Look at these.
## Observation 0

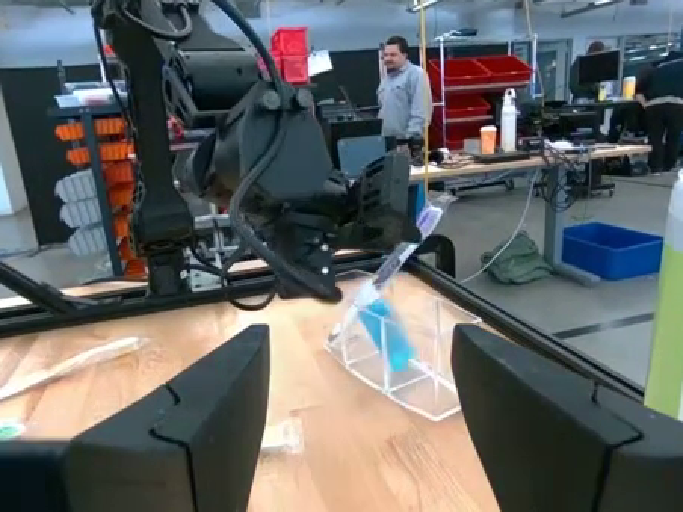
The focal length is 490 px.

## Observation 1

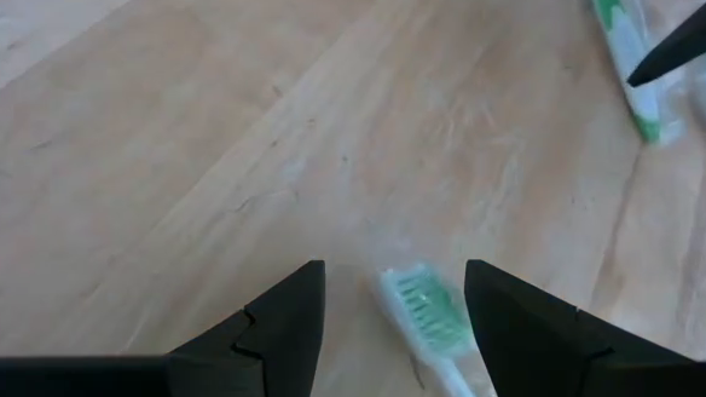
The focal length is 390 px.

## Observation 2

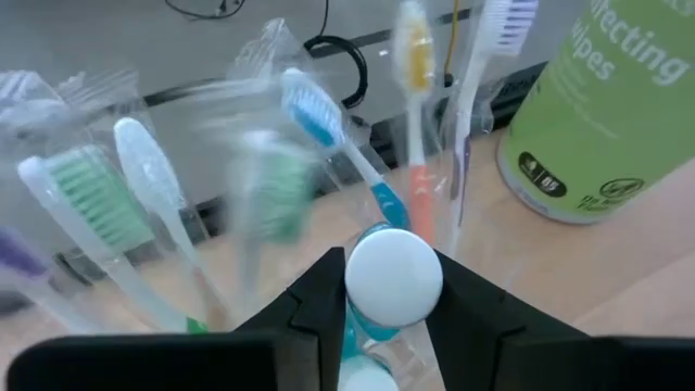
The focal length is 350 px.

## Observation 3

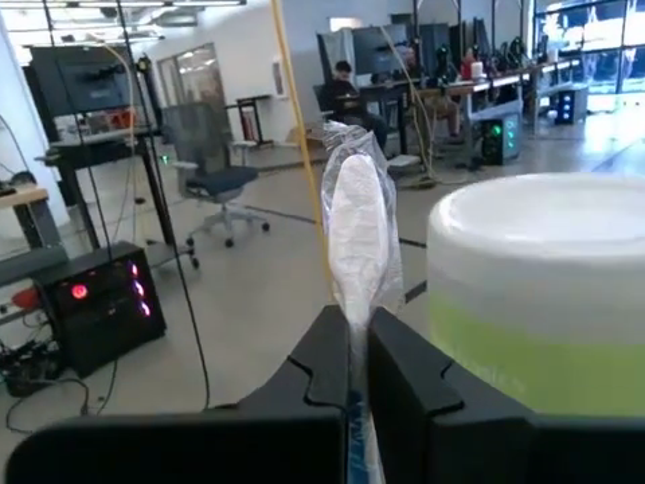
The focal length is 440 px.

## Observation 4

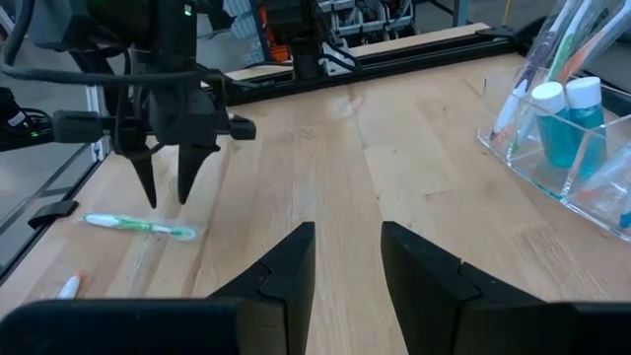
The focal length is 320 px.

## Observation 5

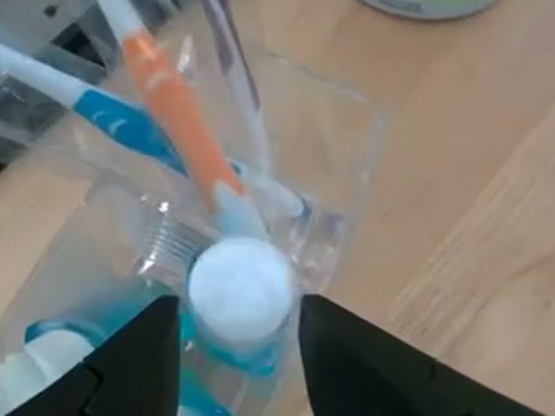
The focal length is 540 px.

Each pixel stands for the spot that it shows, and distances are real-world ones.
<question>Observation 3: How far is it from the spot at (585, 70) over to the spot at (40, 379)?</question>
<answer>around 5.69 m</answer>
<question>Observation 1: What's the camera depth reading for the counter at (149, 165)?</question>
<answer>around 0.10 m</answer>
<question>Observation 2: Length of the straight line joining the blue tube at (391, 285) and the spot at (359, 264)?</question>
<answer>around 0.01 m</answer>
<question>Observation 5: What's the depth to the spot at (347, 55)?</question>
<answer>around 0.26 m</answer>
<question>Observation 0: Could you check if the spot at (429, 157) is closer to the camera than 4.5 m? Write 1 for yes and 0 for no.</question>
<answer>1</answer>
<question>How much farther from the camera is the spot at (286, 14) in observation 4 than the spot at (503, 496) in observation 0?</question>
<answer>0.41 m</answer>
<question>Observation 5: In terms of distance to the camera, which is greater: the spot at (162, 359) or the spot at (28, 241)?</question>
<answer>the spot at (28, 241)</answer>
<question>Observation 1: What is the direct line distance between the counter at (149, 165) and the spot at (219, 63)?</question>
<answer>around 0.04 m</answer>
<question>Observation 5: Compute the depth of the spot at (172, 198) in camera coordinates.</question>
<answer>around 0.22 m</answer>
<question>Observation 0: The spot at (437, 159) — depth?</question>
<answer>around 2.72 m</answer>
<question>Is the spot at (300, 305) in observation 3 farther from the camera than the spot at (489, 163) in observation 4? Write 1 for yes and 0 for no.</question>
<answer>1</answer>
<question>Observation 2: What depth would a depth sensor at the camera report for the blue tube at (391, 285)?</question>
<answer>around 0.08 m</answer>
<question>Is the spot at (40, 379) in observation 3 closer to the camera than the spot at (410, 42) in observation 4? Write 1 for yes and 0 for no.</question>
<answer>0</answer>
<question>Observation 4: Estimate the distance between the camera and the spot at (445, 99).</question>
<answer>around 0.47 m</answer>
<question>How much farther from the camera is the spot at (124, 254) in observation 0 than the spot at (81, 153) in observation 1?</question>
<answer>2.57 m</answer>
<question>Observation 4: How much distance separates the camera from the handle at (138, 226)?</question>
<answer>around 0.38 m</answer>
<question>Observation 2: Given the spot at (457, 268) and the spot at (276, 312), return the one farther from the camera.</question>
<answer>the spot at (457, 268)</answer>
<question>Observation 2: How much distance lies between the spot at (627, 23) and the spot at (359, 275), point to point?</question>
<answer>around 0.18 m</answer>
